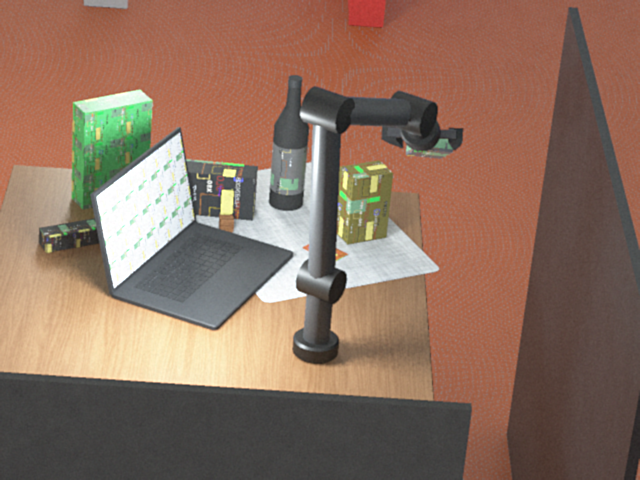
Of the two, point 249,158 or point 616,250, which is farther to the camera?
point 249,158

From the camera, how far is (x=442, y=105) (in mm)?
6547

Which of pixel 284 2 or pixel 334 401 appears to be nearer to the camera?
pixel 334 401

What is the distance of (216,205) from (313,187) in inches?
26.40

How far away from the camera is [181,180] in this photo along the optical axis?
4364 mm

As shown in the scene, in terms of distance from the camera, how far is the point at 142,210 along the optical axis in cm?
423.1

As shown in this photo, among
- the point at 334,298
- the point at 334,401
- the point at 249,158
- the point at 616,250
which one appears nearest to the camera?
the point at 334,401

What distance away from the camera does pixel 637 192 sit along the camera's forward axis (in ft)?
20.11

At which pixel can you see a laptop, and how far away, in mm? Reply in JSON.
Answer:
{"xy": [175, 245], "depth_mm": 4338}

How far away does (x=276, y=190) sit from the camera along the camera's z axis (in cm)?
451.3

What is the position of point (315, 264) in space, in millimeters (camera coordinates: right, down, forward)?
(-8, 46, 3914)

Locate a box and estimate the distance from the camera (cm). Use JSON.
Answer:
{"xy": [223, 188], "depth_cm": 444.5}

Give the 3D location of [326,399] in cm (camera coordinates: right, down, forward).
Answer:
(1.0, 25.6, 335.3)

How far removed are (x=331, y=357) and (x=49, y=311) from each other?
1.860 ft

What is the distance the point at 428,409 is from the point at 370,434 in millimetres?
105

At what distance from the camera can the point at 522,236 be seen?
19.167 ft

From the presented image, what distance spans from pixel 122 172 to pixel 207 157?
77.40 inches

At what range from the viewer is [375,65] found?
22.220ft

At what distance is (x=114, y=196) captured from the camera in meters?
4.13
